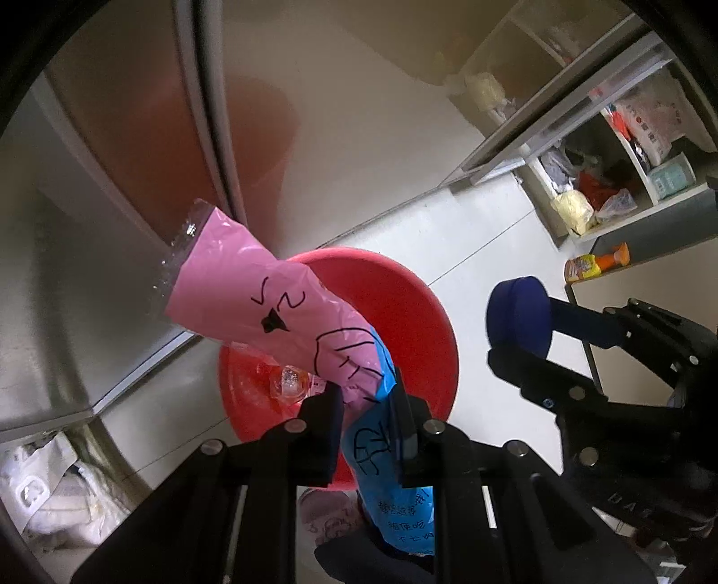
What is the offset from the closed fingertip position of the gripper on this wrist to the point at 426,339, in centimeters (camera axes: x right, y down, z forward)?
(5.9, 0.0, 11.5)

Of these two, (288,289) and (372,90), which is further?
(372,90)

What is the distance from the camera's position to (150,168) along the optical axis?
0.08 metres

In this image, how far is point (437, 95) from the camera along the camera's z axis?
0.17 meters

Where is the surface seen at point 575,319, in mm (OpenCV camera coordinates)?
(107, 9, 107)

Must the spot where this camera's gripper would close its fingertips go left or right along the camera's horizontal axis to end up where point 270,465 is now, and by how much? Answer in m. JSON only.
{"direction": "left", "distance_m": 0.022}

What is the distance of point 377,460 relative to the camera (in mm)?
88

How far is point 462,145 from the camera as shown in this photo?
30.8cm

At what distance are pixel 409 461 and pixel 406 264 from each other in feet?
1.43

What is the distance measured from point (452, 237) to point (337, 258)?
373mm

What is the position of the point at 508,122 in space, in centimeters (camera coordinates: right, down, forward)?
(20.0, -24.5, 27.7)

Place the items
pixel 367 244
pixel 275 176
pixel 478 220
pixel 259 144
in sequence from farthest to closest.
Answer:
pixel 478 220
pixel 367 244
pixel 275 176
pixel 259 144

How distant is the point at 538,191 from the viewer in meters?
0.61

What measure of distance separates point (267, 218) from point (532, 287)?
0.20 metres

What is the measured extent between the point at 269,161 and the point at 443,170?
31.8 cm

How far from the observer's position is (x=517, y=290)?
0.345ft

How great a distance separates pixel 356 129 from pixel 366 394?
0.17 m

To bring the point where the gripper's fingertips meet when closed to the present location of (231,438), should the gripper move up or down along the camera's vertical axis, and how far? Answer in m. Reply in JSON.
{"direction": "down", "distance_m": 0.178}

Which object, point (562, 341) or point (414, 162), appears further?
point (562, 341)

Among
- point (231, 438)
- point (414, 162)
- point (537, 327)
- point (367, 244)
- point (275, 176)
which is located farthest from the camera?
point (367, 244)

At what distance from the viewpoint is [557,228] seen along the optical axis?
621mm

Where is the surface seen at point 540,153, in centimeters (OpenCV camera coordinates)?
(47.2, -39.1, 53.3)

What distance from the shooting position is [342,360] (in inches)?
3.69

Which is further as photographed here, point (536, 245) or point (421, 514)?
point (536, 245)

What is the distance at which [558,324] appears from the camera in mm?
115

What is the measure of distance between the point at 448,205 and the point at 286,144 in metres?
0.47

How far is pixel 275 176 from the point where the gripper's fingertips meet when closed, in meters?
0.14
